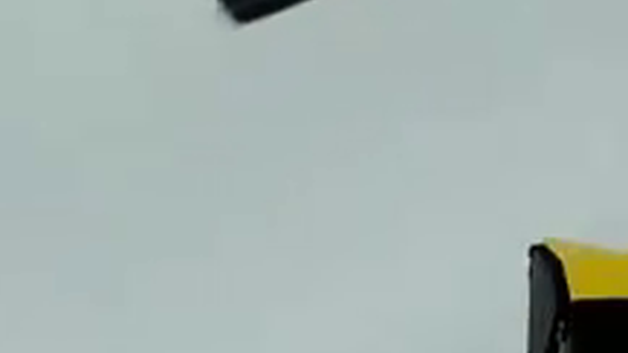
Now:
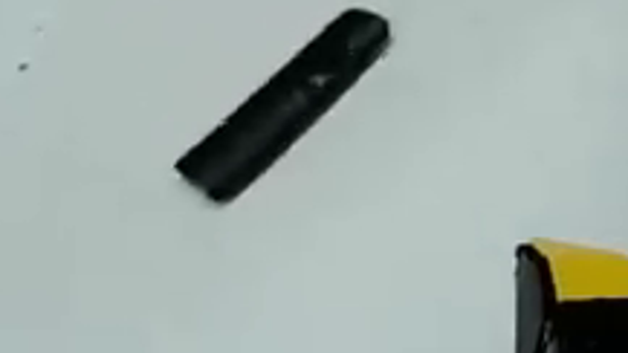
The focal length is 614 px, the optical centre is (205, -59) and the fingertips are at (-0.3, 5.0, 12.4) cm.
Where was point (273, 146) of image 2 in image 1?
out of view
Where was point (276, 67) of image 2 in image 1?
out of view
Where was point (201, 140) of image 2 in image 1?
out of view
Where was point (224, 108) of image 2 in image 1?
out of view
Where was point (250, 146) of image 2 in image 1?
out of view
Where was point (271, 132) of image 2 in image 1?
out of view
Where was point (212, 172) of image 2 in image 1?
[242, 1]
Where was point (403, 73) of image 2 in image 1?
out of view
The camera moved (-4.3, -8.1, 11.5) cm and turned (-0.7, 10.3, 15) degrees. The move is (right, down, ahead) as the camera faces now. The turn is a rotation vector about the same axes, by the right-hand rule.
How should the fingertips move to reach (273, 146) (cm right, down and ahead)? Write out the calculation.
Match in image 1: out of view, so can't triangulate
Depth ≈ 31.3 cm
Right of the camera ≈ 3.6 cm
Down from the camera ≈ 10.9 cm
From the fingertips = (right, down, depth) − fingertips = (3.6, 10.9, 31.3) − (-0.3, 5.0, 12.4) = (3.9, 5.9, 18.9) cm
Would the fingertips close on that exact spot? no
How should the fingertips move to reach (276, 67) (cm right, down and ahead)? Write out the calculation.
Match in image 1: out of view, so can't triangulate
Depth ≈ 37.4 cm
Right of the camera = (x − centre x) × depth ÷ focal length = (276 − 205) × 37.4 ÷ 614 = 4.3 cm
Down from the camera = (y − centre y) × depth ÷ focal length = (67 − (-59)) × 37.4 ÷ 614 = 7.7 cm
From the fingertips = (right, down, depth) − fingertips = (4.3, 7.7, 37.4) − (-0.3, 5.0, 12.4) = (4.6, 2.7, 25.0) cm
Would the fingertips close on that exact spot? no
